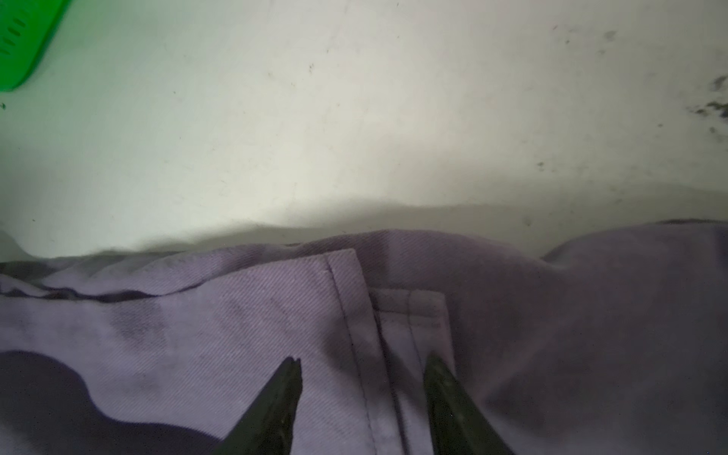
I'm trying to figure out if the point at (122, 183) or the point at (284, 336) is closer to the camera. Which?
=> The point at (284, 336) is closer to the camera.
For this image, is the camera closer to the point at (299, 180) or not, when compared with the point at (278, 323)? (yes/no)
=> no
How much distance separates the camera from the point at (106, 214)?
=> The depth is 16.6 centimeters.
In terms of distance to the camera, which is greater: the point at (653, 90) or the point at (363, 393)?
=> The point at (653, 90), by depth.
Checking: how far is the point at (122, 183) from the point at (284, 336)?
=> About 15.4 centimeters.
